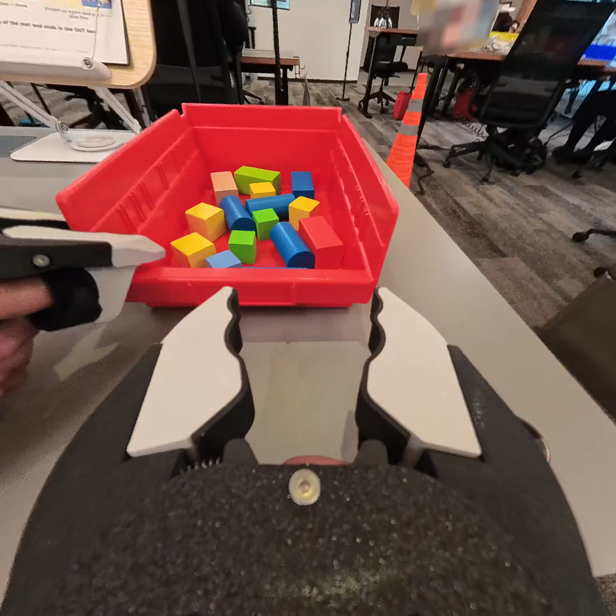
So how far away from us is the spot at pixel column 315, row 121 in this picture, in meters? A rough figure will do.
The depth is 0.36m.
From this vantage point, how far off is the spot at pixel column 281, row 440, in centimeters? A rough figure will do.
17cm or so.
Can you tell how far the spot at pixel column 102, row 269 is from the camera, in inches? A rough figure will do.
6in or so.
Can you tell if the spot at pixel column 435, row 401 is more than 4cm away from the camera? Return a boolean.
True
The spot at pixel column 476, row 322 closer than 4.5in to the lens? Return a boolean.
False
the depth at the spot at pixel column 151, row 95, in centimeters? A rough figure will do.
About 141cm from the camera.
